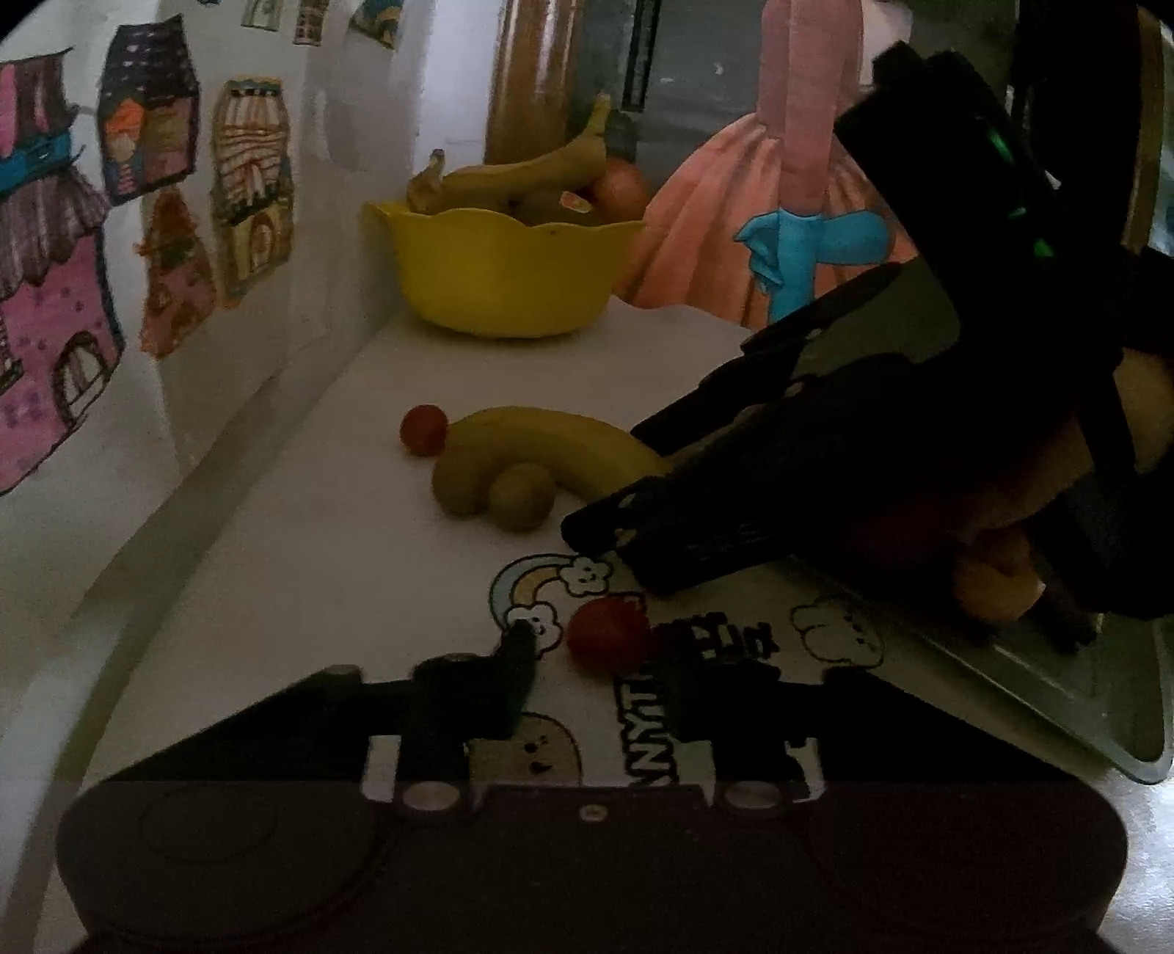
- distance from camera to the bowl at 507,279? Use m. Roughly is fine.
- 0.34 metres
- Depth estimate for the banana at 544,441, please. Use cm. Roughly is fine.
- 24 centimetres
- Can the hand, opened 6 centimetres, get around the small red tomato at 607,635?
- yes
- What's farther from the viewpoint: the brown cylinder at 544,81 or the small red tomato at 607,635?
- the brown cylinder
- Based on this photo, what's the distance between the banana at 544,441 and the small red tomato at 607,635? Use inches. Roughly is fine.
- 4 inches
